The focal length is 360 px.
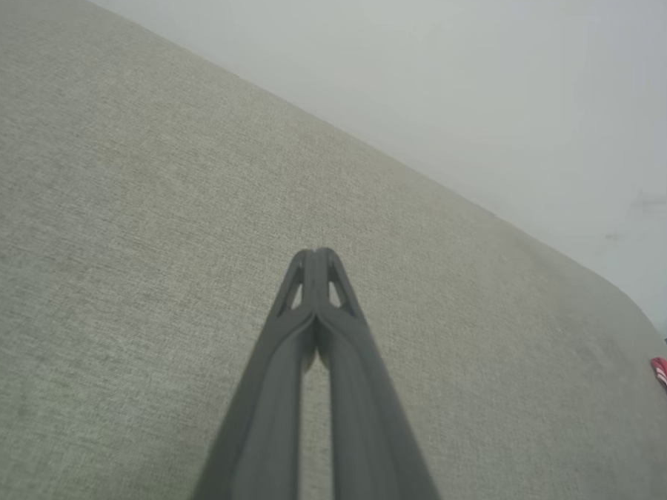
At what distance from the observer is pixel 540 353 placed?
0.328 metres

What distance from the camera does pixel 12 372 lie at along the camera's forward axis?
0.142 meters

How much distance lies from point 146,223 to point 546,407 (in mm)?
320

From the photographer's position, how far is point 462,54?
21.42 inches

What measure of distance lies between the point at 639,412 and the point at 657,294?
0.756 metres

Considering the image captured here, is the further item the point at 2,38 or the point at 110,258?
the point at 2,38

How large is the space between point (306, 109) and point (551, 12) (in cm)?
39.3

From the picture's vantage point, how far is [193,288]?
0.201 meters

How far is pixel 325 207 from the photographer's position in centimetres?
30.6

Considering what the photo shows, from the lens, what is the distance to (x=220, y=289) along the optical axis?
21.0cm

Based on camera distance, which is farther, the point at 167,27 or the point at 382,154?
the point at 167,27

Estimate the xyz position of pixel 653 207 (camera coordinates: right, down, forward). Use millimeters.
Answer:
(657, -87, 725)

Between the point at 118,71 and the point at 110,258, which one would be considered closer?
the point at 110,258

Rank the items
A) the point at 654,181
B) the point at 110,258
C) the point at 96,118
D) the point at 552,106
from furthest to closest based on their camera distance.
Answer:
the point at 654,181
the point at 552,106
the point at 96,118
the point at 110,258

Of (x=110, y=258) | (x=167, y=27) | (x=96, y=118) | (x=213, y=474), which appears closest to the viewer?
(x=213, y=474)

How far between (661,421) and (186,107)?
56.4 centimetres

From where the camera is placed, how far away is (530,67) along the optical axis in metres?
0.553

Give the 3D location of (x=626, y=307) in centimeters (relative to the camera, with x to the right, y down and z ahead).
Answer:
(45.1, 8.9, 55.2)

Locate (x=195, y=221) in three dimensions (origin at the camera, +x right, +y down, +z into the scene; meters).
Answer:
(-0.088, -0.018, 0.229)

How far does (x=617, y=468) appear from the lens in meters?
0.291

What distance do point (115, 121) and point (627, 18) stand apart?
68.0 cm

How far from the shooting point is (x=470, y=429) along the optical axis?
239 mm

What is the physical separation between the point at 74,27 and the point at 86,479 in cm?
36.8
